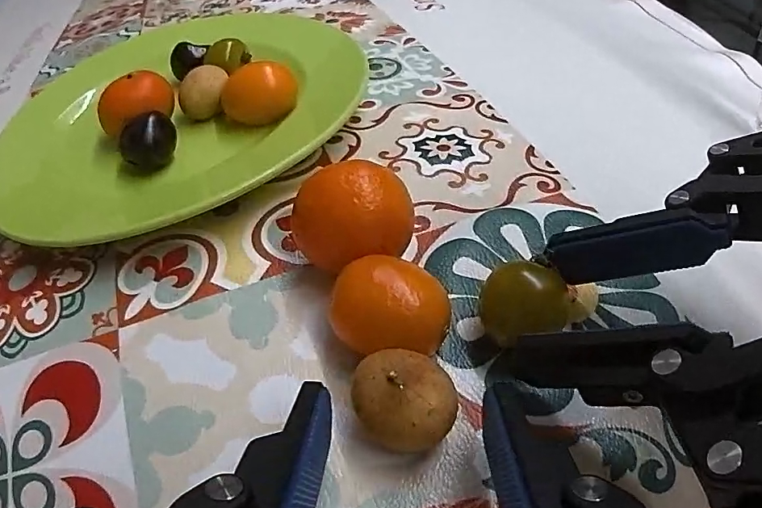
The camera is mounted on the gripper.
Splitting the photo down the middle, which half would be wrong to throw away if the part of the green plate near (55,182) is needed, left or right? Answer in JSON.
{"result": "left"}
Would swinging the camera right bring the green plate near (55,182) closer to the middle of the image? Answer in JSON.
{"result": "no"}
